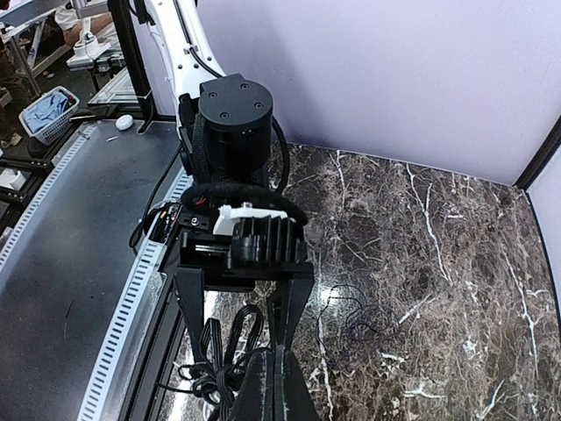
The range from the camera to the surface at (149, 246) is 50 centimeters.
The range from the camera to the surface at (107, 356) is 38 centimeters.
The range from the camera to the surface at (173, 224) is 53 centimeters.
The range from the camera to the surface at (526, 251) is 48 centimeters.
